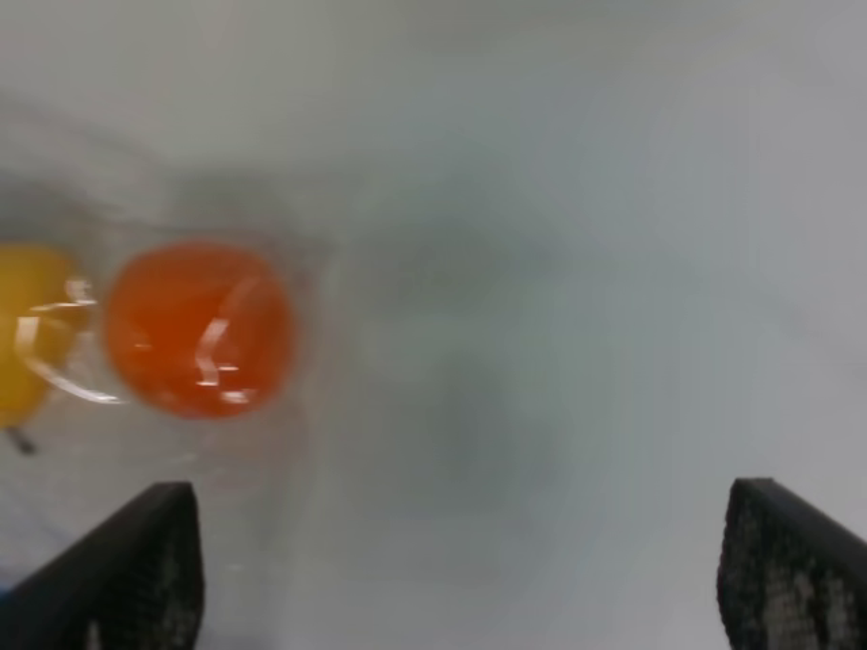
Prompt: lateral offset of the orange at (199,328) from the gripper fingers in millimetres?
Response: 97 millimetres left

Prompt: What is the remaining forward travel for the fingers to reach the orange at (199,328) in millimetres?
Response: ~206 millimetres

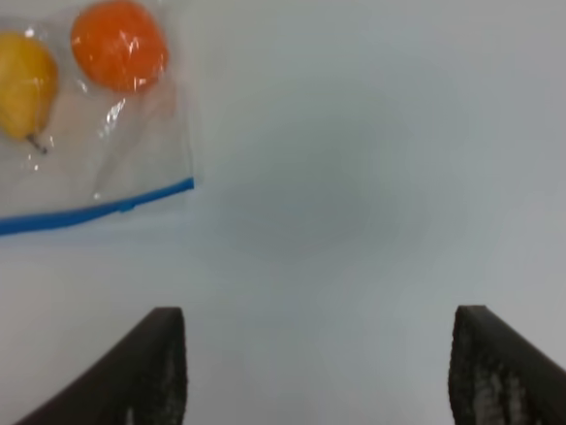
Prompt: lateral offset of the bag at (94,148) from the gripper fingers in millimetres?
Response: 166 millimetres left

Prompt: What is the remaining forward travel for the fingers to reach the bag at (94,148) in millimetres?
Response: ~357 millimetres

